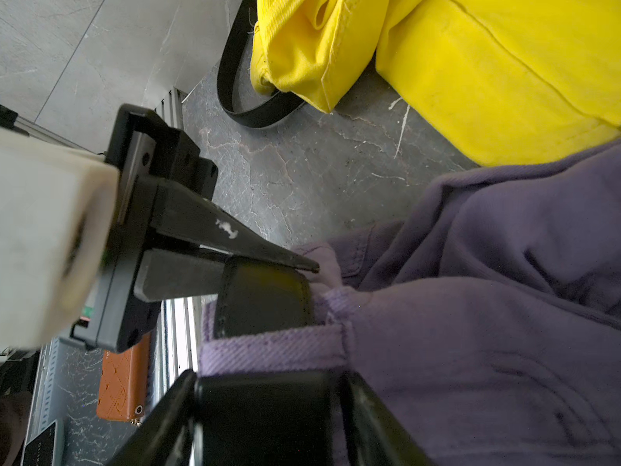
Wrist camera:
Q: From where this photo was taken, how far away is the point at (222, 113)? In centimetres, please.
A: 43.8
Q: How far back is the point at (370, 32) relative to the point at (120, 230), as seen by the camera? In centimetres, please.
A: 16.3
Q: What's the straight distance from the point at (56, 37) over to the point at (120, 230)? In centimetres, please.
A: 61.6
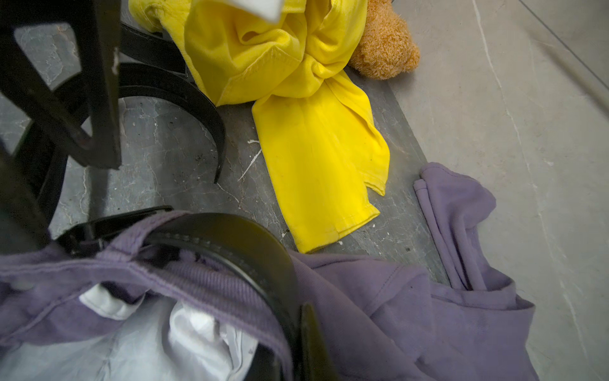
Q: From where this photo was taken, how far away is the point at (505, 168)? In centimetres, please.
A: 35.5
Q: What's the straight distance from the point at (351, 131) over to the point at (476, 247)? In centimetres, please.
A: 27.4
